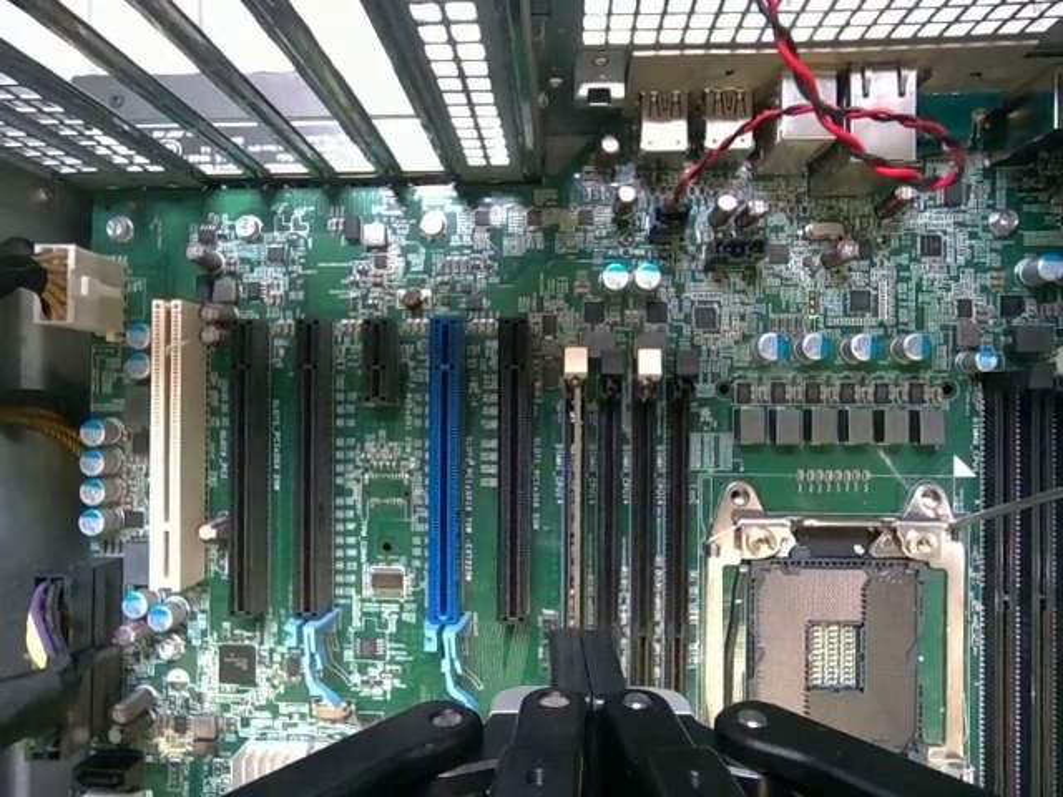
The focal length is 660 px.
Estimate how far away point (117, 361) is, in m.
0.205
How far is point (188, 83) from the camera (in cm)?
14.4
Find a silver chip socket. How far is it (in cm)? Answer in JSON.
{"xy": [831, 623], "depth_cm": 19.4}
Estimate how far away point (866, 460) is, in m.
0.194
